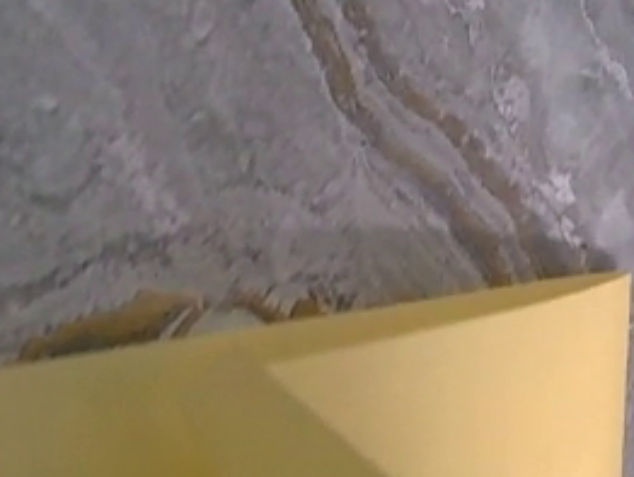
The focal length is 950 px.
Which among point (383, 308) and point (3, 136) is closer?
point (3, 136)

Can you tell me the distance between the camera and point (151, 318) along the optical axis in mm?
92

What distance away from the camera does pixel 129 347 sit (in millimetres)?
91

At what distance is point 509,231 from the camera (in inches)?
4.87

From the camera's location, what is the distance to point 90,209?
8.8 centimetres

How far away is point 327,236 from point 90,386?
3.1 centimetres

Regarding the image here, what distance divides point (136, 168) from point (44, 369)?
0.79 inches

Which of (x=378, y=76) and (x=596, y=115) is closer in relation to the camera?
(x=378, y=76)

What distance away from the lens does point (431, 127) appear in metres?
0.114

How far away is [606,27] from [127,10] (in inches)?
2.86

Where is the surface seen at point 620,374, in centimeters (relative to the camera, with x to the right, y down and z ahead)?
(4.5, 2.0, 13.7)

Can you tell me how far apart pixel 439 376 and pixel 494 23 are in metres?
0.044

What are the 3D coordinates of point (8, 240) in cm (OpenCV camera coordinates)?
(-2.6, 0.0, 8.3)

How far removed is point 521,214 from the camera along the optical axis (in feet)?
0.409

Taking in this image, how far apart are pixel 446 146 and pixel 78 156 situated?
46 millimetres

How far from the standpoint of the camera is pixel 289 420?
0.100 meters

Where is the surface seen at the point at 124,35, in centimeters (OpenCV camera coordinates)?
(-1.7, -1.8, 8.9)

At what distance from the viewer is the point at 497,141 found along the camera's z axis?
12.1 centimetres

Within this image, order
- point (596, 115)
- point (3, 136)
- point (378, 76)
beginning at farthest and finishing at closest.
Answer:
point (596, 115) > point (378, 76) > point (3, 136)

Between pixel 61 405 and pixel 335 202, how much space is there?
0.120 feet

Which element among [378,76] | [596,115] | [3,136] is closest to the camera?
[3,136]

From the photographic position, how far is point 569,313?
0.127 m

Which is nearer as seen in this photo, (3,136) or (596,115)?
(3,136)
